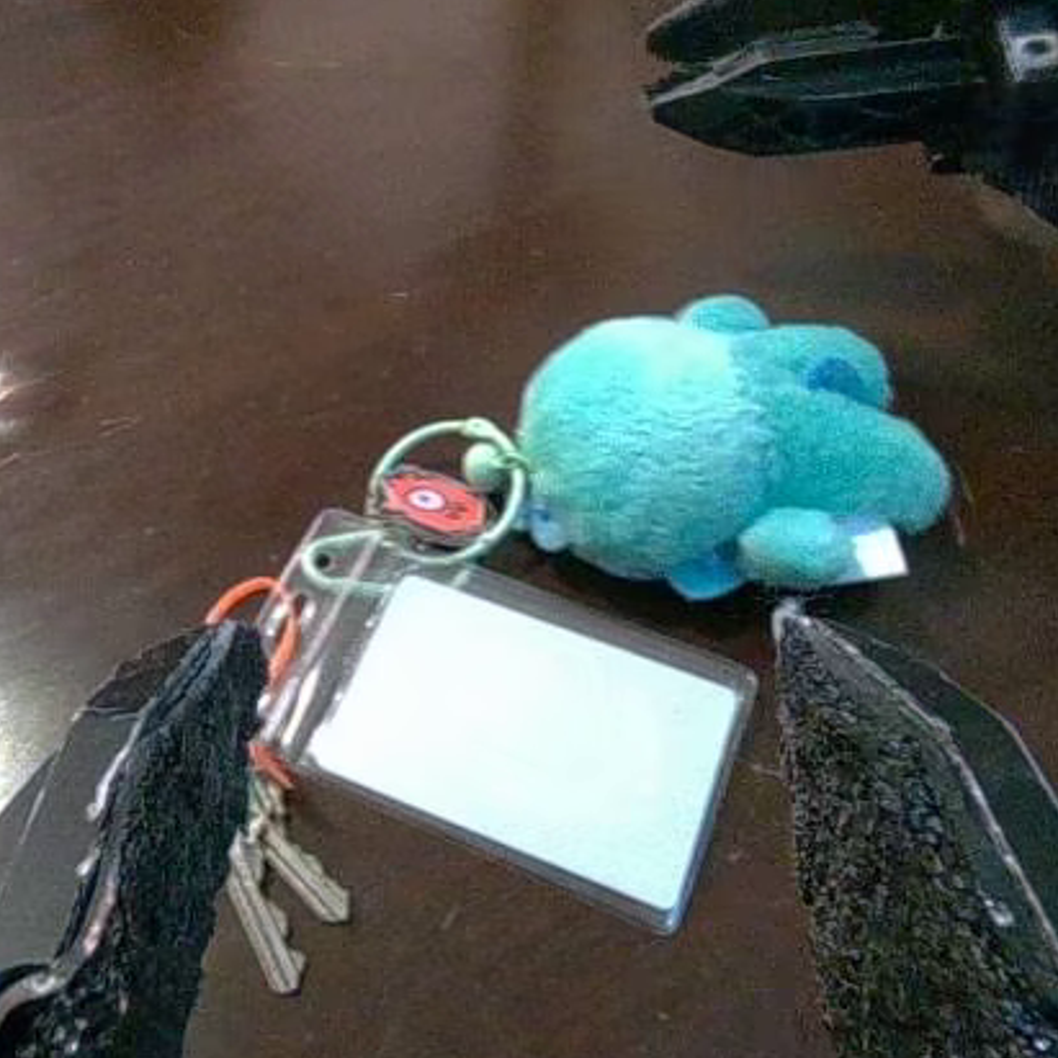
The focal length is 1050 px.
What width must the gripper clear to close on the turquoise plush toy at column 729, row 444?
8.7 centimetres
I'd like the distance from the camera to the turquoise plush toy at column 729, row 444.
22.2 centimetres
